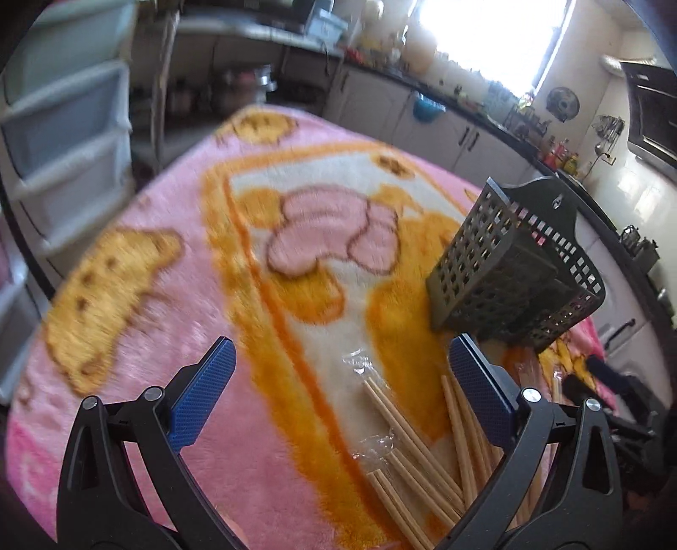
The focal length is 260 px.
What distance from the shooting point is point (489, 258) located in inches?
6.56

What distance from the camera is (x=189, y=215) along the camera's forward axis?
0.216m

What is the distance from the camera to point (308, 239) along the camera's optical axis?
24.4 centimetres

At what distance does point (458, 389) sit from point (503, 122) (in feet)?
6.790

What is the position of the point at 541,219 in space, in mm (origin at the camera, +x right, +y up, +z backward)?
(203, 51, -198)

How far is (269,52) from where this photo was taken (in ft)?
3.427

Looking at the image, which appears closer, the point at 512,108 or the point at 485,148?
the point at 485,148

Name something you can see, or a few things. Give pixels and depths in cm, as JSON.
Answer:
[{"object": "blanket-covered table", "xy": [140, 346], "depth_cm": 12.9}]

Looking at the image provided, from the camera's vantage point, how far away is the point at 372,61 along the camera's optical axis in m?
1.348

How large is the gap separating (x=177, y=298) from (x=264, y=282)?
6.9 cm

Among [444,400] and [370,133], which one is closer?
[444,400]

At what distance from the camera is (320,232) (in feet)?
0.841

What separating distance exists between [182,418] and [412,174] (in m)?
0.493

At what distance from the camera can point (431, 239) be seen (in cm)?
31.5

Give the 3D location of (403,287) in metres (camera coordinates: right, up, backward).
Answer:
(0.062, -0.016, -0.241)

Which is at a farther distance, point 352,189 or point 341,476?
point 352,189

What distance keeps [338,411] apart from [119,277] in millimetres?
191

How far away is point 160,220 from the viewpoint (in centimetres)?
20.1
